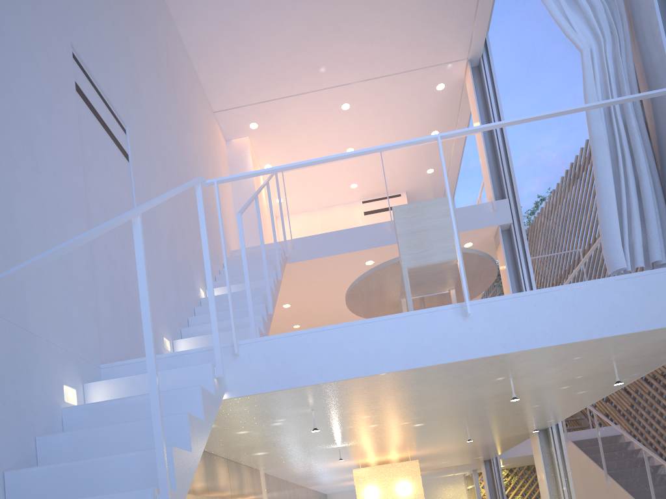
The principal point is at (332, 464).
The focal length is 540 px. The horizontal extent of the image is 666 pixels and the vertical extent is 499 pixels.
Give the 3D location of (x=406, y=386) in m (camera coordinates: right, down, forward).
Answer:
(0.23, -0.25, 1.70)

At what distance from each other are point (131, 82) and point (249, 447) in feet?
5.18

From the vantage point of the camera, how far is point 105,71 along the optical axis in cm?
195

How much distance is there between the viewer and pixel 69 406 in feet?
4.57

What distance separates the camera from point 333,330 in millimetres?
1530

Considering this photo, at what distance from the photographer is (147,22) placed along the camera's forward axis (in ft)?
8.27

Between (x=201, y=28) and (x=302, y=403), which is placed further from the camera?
(x=201, y=28)

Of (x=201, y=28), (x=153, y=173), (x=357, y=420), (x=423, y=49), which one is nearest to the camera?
(x=357, y=420)

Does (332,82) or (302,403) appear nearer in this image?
(302,403)

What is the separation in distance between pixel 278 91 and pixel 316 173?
35.9 inches

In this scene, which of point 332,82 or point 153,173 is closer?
point 153,173

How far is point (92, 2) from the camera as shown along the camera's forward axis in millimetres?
1925

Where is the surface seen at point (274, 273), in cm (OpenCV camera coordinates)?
(-32, -104, 291)

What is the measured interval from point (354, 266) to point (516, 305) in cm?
242

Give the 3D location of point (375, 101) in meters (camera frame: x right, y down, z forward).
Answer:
(0.30, -2.57, 3.78)

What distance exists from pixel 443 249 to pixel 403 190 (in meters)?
3.69

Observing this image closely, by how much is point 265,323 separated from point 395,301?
57 cm

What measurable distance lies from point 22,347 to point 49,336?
0.40 feet

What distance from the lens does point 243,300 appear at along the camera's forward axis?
8.40ft

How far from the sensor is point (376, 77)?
11.8ft

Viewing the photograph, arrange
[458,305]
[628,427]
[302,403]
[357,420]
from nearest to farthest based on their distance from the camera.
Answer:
[458,305]
[302,403]
[357,420]
[628,427]

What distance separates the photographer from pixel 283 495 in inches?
162

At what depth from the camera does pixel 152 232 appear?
2.18 metres
